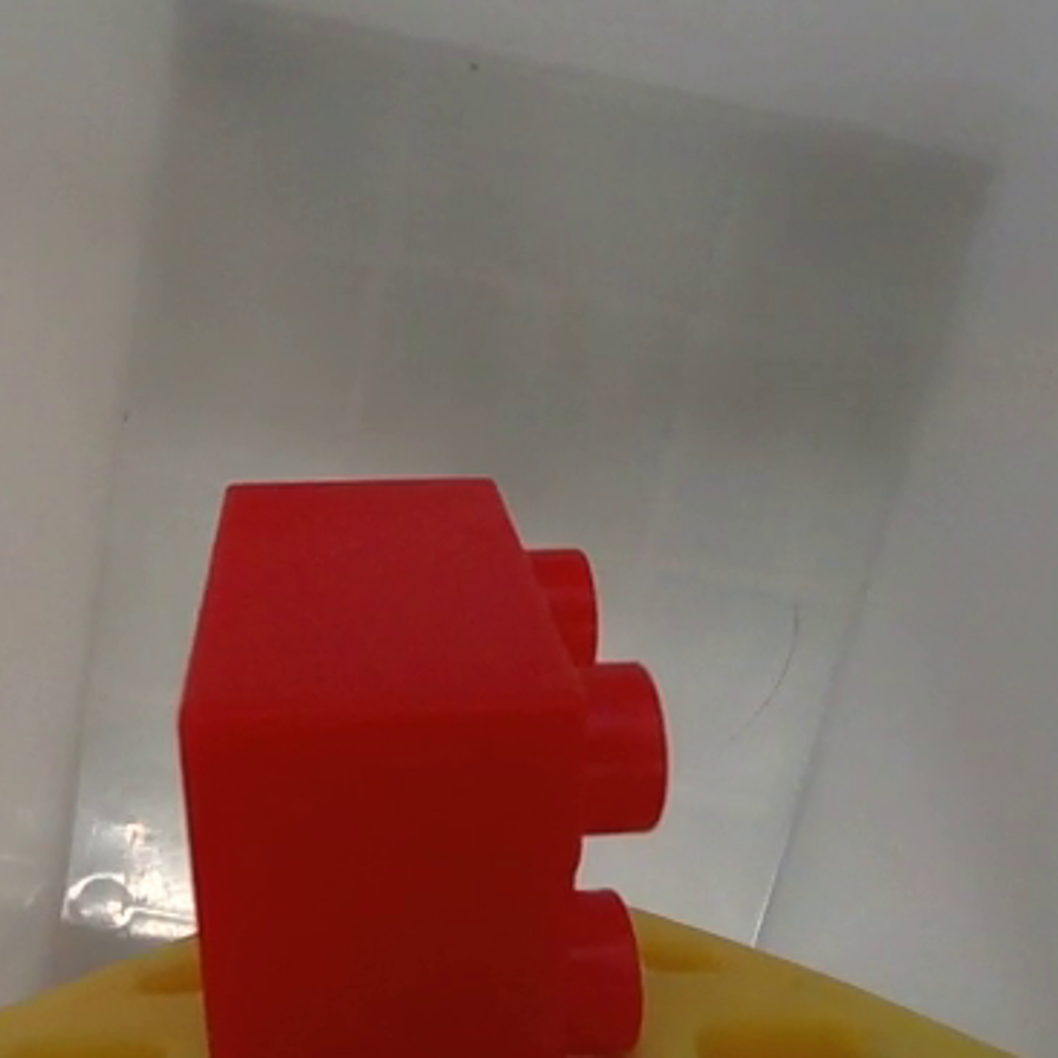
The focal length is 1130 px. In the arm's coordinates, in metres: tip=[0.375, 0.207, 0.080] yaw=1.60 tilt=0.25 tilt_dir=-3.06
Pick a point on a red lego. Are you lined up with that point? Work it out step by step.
Red lego: at (391, 836)
Spot straight below the gripper: (421, 972)
Offset right in the image ≈ 0.000 m
Offset up in the image ≈ 0.027 m
Image right, in the arm's axes = (cos(yaw), sin(yaw)) = (cos(1.60), sin(1.60)) = (-0.029, 1.000)
Image up, in the arm's axes = (-sin(yaw), cos(yaw)) = (-1.000, -0.029)
Move = offset right × image right + offset up × image up = 0.000 × (-0.029, 1.000) + 0.027 × (-1.000, -0.029) = (-0.027, -0.001) m
New position = tip + move = (0.375, 0.207) + (-0.027, -0.001) = (0.348, 0.206) m
Length of the move = √((-0.027)² + (-0.001)²) = 0.027 m
Lined up (within 0.02 m)? 0.027 ≥ 0.02, so no
